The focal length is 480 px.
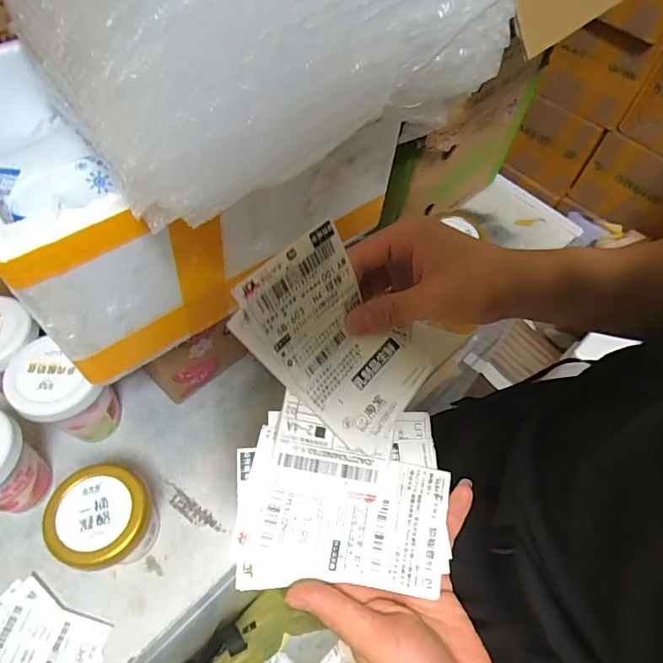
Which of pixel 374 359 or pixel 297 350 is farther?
pixel 374 359

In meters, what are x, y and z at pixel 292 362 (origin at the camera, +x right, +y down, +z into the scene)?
(-0.024, 0.019, 0.289)

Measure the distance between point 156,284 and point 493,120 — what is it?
561mm

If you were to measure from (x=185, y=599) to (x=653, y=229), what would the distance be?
61.22 inches

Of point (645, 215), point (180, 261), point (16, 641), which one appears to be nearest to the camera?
point (180, 261)

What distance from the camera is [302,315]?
0.948 feet

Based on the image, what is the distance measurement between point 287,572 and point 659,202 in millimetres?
1536

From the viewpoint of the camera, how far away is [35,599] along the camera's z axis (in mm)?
479

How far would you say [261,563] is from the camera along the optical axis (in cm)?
27.8

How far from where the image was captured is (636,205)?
1410 mm

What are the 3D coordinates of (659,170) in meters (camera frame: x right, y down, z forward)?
(0.906, -0.444, 1.315)

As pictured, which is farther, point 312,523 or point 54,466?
point 54,466

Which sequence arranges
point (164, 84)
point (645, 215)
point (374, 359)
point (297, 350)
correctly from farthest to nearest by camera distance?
point (645, 215), point (374, 359), point (297, 350), point (164, 84)

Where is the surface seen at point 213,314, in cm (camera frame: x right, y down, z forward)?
(-11.0, -1.6, 44.4)

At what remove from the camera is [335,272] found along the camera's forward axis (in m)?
0.297

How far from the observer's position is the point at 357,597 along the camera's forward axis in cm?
28.0

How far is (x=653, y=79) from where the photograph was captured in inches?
48.89

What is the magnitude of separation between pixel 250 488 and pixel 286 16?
0.259m

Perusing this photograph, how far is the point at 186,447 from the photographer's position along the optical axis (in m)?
0.580

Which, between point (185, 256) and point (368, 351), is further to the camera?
point (185, 256)

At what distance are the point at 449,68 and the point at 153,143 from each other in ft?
0.676

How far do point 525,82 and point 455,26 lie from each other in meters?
0.458

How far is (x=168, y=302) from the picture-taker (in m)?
0.393
